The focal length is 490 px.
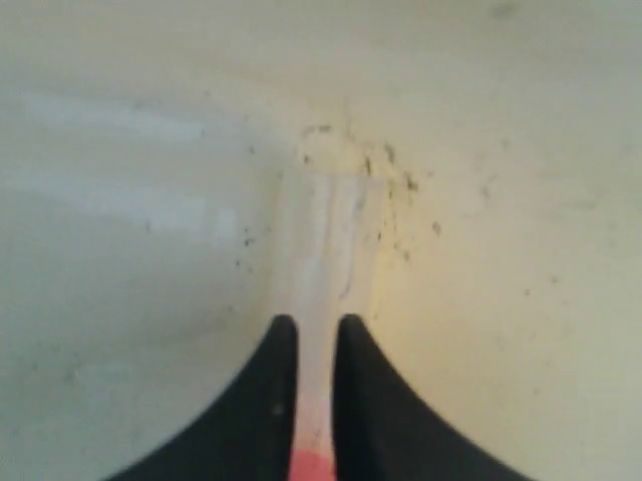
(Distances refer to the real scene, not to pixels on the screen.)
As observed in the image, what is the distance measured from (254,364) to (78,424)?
0.188 feet

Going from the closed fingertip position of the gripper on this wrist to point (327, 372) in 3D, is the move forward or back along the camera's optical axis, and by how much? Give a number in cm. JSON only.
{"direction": "forward", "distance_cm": 2.8}

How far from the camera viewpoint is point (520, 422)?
112mm

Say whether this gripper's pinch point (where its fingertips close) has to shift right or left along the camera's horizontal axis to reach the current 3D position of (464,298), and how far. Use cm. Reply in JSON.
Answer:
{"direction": "right", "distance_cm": 3.6}

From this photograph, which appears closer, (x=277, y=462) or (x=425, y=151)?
(x=277, y=462)

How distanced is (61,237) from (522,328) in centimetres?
10.3

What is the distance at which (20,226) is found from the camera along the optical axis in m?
0.10

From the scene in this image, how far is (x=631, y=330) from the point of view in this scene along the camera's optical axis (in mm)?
93

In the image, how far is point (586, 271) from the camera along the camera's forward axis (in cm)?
9.8

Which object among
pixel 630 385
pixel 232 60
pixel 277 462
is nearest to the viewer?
pixel 277 462

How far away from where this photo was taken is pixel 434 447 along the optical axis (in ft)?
0.22

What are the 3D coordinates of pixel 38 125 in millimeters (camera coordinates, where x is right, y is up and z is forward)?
(-57, 19, 102)

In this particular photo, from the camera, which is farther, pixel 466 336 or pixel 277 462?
pixel 466 336

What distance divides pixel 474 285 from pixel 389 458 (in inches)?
2.42

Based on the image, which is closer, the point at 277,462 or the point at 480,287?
the point at 277,462

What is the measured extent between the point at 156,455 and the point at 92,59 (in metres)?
0.08

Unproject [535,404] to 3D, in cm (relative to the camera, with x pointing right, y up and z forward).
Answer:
(4.7, -4.1, 10.9)

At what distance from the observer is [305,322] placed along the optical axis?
0.14 m

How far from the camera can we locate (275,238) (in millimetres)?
137

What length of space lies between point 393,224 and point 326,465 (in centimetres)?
7.6

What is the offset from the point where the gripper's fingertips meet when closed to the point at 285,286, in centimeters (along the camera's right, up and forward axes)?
(-0.9, 1.3, 2.2)

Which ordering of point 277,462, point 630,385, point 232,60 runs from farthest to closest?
point 232,60, point 630,385, point 277,462

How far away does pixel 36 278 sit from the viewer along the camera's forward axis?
0.353 ft

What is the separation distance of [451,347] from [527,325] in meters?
0.02

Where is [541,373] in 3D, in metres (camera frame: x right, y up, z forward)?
(0.048, -0.033, 0.108)

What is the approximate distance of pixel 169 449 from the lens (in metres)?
0.07

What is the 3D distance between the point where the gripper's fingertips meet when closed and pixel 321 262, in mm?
29
